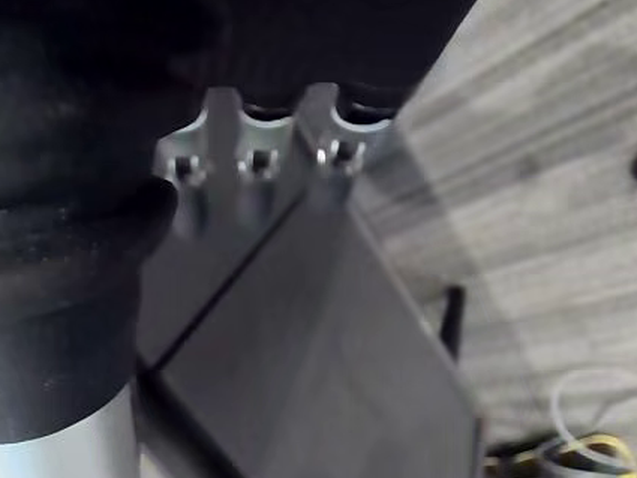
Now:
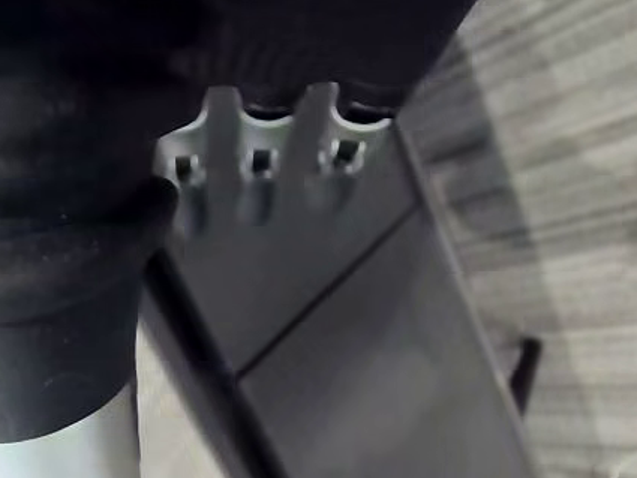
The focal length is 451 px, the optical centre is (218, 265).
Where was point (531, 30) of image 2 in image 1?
out of view
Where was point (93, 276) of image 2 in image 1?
on the gripper
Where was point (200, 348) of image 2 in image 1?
hidden
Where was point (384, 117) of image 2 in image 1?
on the gripper
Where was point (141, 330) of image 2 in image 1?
hidden
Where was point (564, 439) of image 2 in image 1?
[503, 375]
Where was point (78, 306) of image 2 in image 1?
on the gripper
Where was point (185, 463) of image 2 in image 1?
hidden
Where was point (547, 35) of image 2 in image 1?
out of view
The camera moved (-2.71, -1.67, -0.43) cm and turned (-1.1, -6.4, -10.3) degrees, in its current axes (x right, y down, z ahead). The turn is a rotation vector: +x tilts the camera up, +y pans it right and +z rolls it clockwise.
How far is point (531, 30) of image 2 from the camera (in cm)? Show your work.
In image 1: out of view, so can't triangulate
Estimated depth ≈ 51.2 cm
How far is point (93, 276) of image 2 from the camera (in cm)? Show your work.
In image 1: it moves with the camera, so can't triangulate
Estimated depth ≈ 5.6 cm
